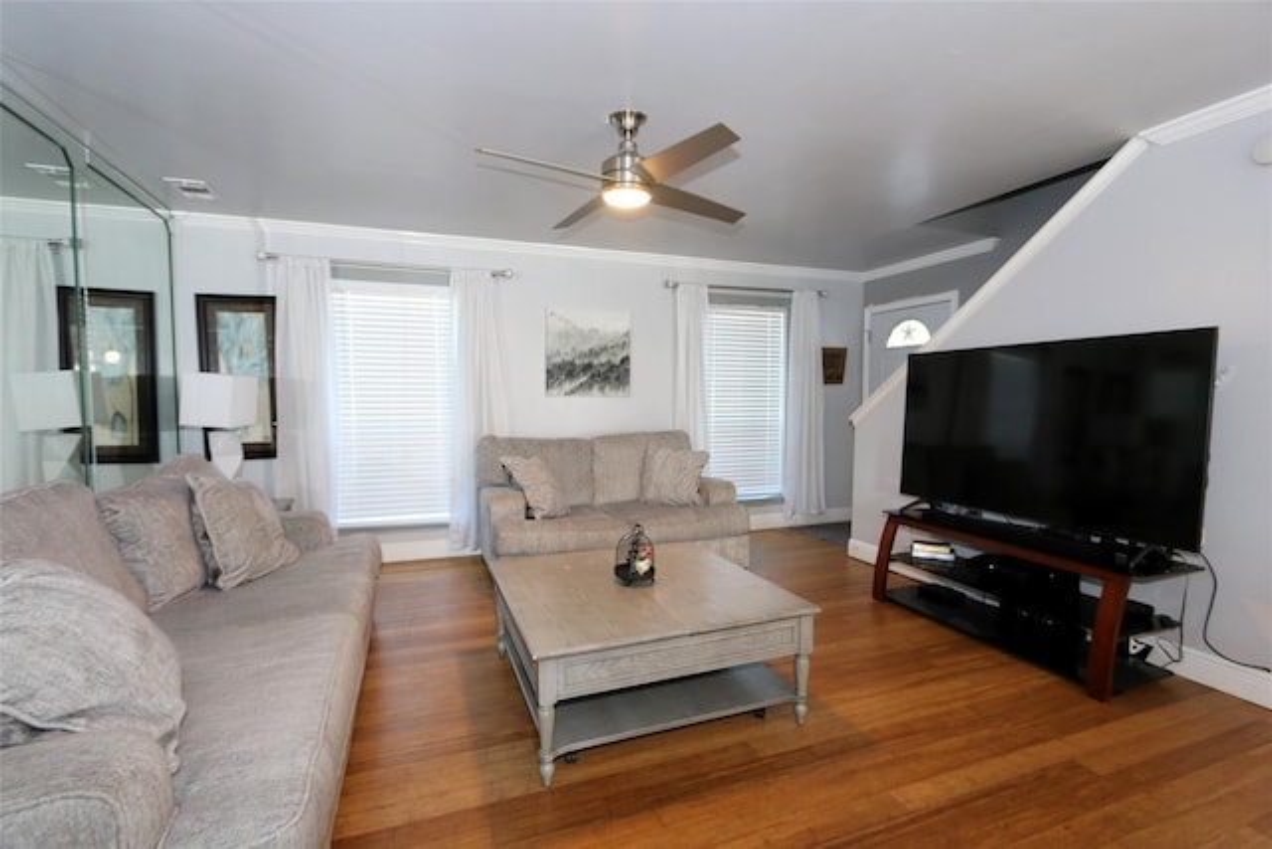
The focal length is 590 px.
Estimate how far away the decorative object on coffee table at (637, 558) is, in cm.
249.6
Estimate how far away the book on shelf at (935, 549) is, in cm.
350.4
